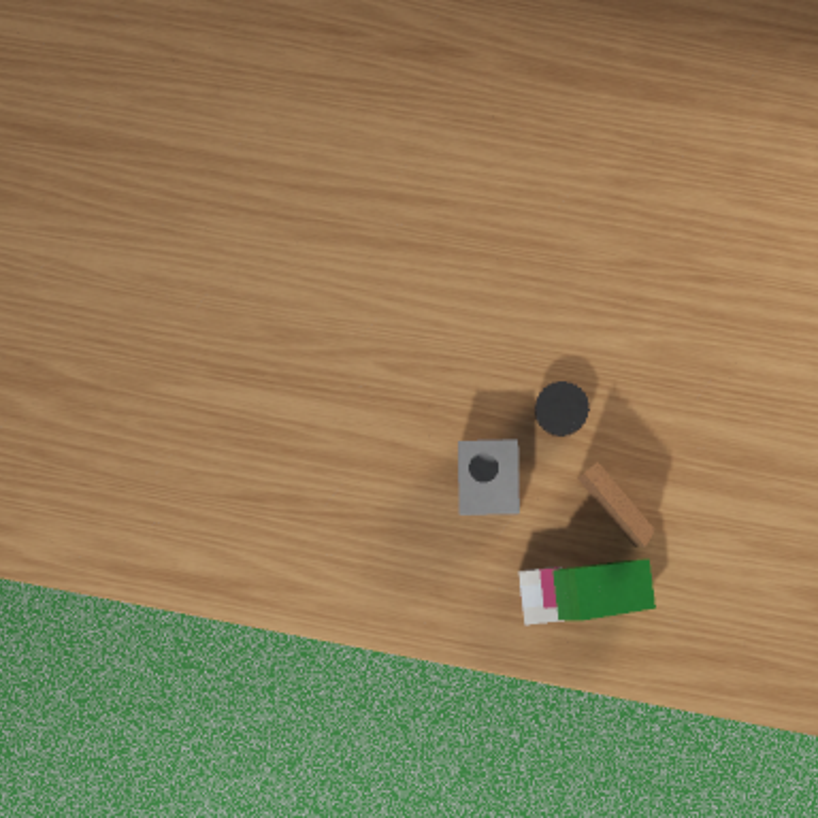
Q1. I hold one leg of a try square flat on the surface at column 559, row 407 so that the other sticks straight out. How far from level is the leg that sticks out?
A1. 90 deg

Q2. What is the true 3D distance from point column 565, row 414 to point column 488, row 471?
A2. 9.5 cm

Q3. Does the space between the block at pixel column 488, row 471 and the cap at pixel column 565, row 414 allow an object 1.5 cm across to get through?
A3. yes

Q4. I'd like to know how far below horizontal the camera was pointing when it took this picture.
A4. 80 deg

